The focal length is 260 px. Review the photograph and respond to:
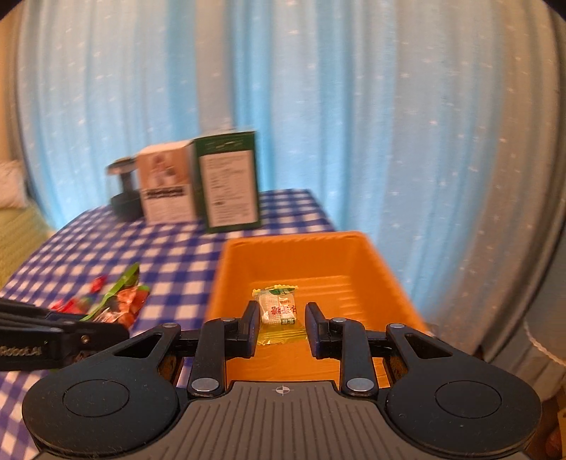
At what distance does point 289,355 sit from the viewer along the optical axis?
282 millimetres

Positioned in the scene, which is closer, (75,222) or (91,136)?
(75,222)

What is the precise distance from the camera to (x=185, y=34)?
0.64 m

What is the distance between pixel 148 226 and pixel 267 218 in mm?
295

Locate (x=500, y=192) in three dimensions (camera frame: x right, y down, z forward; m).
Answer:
(0.785, -0.189, 0.702)

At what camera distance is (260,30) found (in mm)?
608

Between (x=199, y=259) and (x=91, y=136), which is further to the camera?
(x=91, y=136)

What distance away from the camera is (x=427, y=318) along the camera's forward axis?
1066 mm

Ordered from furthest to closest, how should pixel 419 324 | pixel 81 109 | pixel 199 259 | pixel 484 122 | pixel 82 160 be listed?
pixel 82 160, pixel 81 109, pixel 484 122, pixel 199 259, pixel 419 324

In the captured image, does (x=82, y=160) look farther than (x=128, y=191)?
Yes

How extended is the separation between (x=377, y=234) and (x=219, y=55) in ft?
2.47

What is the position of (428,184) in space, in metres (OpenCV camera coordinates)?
(0.449, -0.185, 0.713)

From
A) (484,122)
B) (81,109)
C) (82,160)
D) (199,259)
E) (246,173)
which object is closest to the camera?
(199,259)

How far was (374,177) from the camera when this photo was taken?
30.22 inches

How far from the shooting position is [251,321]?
0.11 meters

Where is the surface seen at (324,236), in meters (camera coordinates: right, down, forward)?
(0.063, -0.013, 0.391)

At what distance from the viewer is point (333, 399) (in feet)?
0.17

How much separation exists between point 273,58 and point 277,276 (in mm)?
619

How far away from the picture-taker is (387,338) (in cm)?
8.4

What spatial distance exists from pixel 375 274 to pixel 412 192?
1.797 ft

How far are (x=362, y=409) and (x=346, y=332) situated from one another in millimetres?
39

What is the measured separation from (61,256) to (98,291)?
236 millimetres

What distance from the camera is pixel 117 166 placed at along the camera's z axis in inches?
22.70
